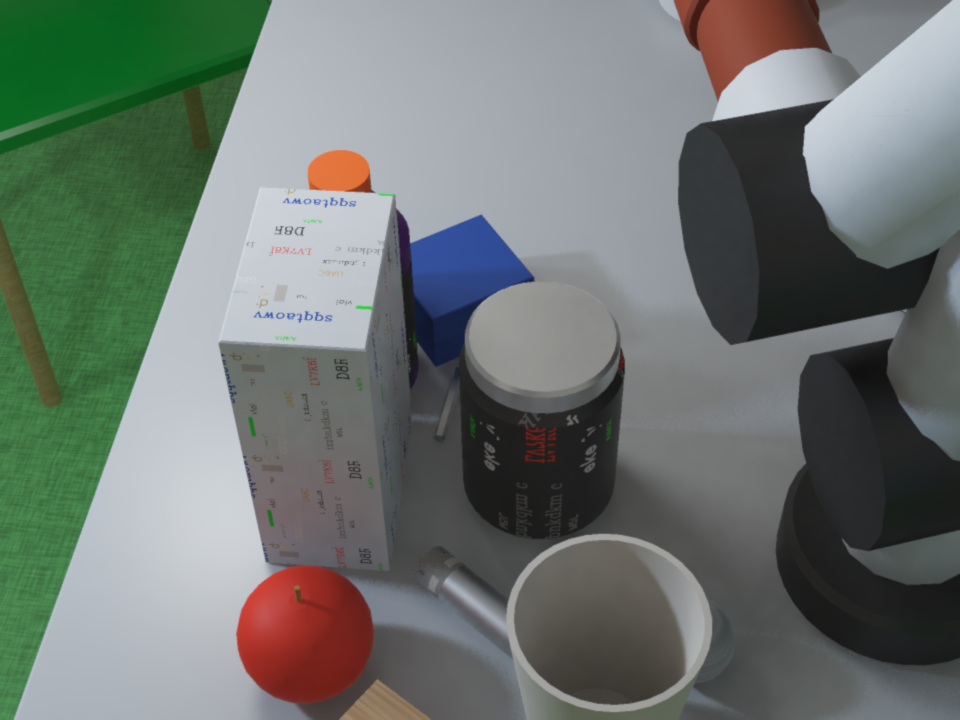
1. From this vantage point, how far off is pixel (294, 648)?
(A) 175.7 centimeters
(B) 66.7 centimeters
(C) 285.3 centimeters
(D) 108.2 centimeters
(B) 66.7 centimeters
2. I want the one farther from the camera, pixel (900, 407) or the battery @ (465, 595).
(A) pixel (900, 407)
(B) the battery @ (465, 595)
(B) the battery @ (465, 595)
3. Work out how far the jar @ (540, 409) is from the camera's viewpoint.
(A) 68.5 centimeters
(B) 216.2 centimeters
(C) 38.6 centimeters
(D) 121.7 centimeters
(A) 68.5 centimeters
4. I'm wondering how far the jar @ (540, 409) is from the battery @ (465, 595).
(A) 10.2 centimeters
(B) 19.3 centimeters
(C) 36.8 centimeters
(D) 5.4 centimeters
(A) 10.2 centimeters
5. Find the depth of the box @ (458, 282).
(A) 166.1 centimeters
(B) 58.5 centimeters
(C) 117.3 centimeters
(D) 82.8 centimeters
(D) 82.8 centimeters
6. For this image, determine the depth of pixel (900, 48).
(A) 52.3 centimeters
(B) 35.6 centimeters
(A) 52.3 centimeters
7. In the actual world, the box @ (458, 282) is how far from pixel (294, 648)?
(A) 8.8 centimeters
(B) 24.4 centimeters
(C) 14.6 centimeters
(B) 24.4 centimeters
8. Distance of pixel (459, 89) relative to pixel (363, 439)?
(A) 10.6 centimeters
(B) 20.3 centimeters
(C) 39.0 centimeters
(C) 39.0 centimeters
